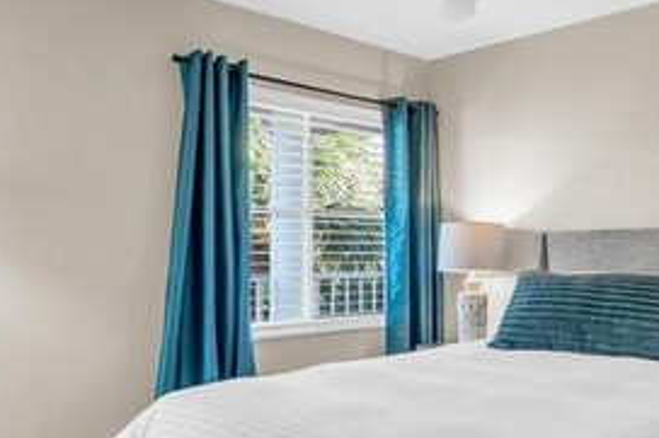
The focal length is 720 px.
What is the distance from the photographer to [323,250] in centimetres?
429

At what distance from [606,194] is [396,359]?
62.1 inches

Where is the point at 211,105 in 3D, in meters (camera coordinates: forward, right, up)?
(3.64, -0.52, 0.53)

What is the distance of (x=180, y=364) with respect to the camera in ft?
11.5

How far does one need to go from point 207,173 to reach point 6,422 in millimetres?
1330

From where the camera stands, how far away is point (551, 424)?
1687mm

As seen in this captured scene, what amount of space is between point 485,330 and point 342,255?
0.98m

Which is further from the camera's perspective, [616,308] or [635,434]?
[616,308]

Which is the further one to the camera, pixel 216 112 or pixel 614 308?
pixel 216 112

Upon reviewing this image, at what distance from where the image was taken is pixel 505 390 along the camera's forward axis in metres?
2.12

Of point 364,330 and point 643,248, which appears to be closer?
point 643,248

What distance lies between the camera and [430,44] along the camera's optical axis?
4381mm

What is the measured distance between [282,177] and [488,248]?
1216 mm

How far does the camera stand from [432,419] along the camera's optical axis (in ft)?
5.82

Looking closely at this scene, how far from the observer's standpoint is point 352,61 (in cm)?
433

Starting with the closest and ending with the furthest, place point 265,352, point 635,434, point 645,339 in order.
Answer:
point 635,434, point 645,339, point 265,352

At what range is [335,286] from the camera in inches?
170

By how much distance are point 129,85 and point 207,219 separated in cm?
68

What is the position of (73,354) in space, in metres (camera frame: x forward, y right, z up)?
(3.35, -1.06, -0.60)

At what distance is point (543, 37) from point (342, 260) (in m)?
1.75

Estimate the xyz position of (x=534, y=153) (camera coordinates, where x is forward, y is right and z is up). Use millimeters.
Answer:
(3995, 1182, 376)

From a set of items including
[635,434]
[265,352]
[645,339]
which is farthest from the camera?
[265,352]

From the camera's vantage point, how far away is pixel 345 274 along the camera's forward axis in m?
4.36
